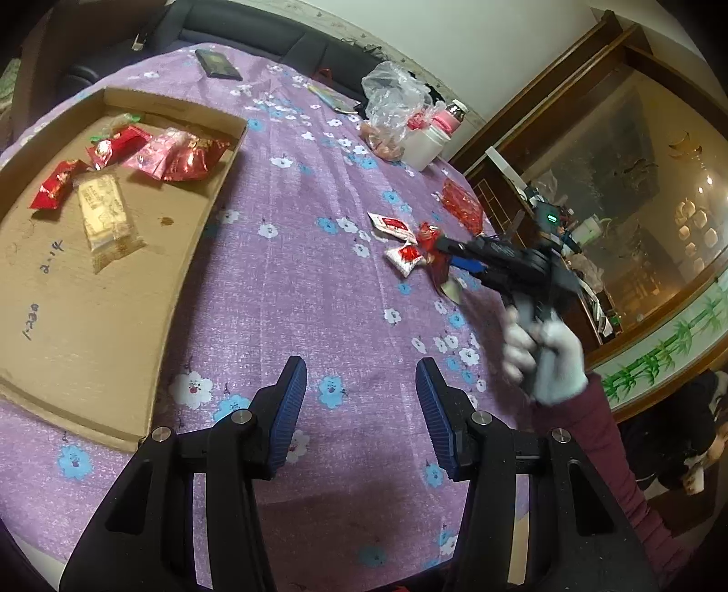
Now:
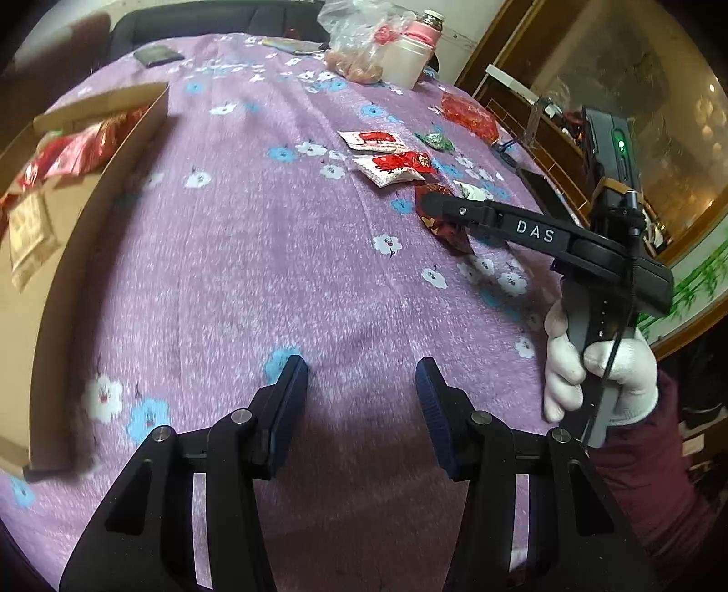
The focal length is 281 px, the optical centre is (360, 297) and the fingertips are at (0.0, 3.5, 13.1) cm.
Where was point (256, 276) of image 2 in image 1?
[313, 323]
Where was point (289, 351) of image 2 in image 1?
[333, 378]
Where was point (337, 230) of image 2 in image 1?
[363, 300]
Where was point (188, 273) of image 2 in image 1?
[266, 309]
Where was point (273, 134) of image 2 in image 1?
[321, 203]
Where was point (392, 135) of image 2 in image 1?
[404, 224]
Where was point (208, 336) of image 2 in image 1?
[281, 358]
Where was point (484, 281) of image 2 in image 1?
[449, 352]
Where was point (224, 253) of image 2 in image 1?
[291, 301]
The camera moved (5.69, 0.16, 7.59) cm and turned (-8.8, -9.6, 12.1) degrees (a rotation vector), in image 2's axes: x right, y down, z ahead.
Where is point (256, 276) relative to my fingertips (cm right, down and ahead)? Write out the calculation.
Match in image 1: (313, 323)
Lens distortion: small
Corrected for the turn = (313, 323) rotated by (8.8, 9.6, -12.1) degrees = (362, 284)
Disparity in x = 362 − 256 = 106 px
Pixels from centre = 362 − 360 = 2 px
Depth = (focal length × move right − pixels from centre × move ahead) / disparity = (281 × 5.69 − 2 × 7.59) / 106 = (1598.89 − 15.18) / 106 = 1583.71 / 106 = 14.9 cm
Right of the camera ≈ -5.8 cm
Down from the camera ≈ -1.2 cm
Offset = (right, down, depth) − fingertips = (-5.8, -1.2, 14.9) − (0.0, 3.5, 13.1) = (-5.8, -4.7, 1.8) cm
Between the fingers? no
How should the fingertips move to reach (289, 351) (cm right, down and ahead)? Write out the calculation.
Match in image 1: (333, 378)
Lens distortion: small
Corrected for the turn = (333, 378) rotated by (8.8, 9.6, -12.1) degrees = (393, 332)
Disparity in x = 393 − 289 = 104 px
Pixels from centre = 393 − 360 = 33 px
Depth = (focal length × move right − pixels from centre × move ahead) / disparity = (281 × 5.69 − 33 × 7.59) / 104 = (1598.89 − 250.47) / 104 = 1348.42 / 104 = 13.0 cm
Right of the camera ≈ -3.4 cm
Down from the camera ≈ 2.6 cm
Offset = (right, down, depth) − fingertips = (-3.4, 2.6, 13.0) − (0.0, 3.5, 13.1) = (-3.4, -0.9, -0.1) cm
Between the fingers? maybe
